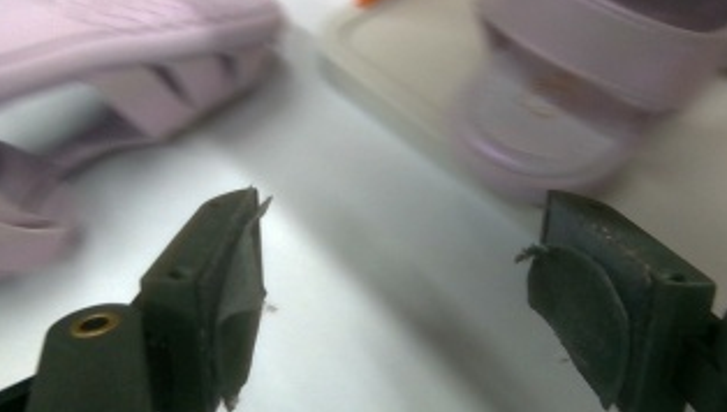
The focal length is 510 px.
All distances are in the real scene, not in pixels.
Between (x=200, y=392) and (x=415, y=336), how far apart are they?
3.21 inches

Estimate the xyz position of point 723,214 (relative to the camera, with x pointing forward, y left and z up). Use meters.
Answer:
(0.151, -0.107, -0.002)

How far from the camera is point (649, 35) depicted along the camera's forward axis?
11.2 centimetres

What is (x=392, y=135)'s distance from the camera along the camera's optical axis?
18.3 centimetres

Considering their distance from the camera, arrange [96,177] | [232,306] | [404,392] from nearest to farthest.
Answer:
[232,306] < [404,392] < [96,177]

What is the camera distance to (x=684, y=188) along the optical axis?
15.7cm

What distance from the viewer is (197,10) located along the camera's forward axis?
0.160m

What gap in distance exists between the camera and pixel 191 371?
0.228ft

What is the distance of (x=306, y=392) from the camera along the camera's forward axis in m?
0.135

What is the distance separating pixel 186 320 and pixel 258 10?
135 mm

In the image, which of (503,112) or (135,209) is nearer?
(503,112)

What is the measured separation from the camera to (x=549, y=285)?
9.8cm

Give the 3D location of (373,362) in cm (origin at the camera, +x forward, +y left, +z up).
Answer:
(13.9, -0.3, -4.3)

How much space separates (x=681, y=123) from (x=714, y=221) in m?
0.039

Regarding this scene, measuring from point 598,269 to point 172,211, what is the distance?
0.135 metres

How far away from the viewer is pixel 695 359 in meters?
0.069

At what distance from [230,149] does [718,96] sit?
0.574 ft

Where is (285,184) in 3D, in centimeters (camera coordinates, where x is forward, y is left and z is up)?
(17.4, 2.7, 0.8)

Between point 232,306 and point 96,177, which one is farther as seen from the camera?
point 96,177

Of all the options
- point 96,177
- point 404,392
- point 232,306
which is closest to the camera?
point 232,306

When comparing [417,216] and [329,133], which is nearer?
[417,216]

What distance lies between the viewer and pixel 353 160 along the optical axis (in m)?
0.178
